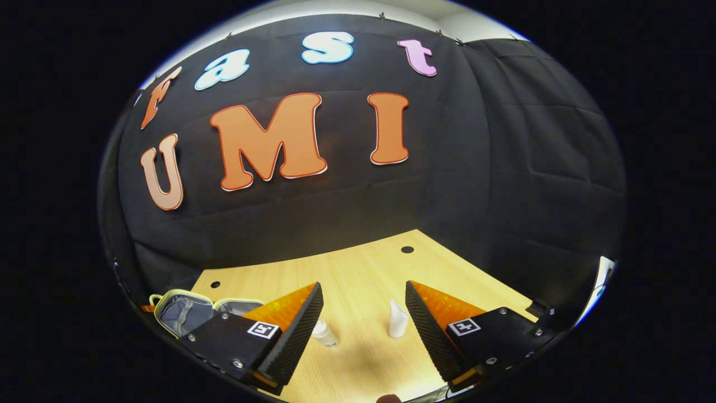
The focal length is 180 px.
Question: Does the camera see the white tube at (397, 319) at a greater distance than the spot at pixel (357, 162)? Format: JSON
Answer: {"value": false}

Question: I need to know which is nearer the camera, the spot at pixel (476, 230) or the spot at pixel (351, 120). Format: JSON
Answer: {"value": "spot at pixel (351, 120)"}

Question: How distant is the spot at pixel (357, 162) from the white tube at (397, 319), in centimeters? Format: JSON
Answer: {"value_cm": 52.7}

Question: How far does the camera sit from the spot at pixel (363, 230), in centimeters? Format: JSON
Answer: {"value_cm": 71.4}

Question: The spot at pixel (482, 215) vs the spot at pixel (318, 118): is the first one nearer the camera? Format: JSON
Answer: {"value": false}

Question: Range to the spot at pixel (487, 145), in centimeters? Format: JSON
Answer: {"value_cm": 61.1}

